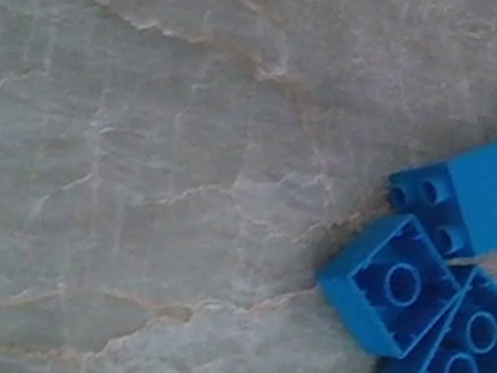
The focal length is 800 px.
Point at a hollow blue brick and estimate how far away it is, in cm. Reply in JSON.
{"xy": [390, 286], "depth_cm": 25.1}
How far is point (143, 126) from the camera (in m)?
0.226
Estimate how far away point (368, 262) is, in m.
0.236
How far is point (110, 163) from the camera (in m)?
0.220
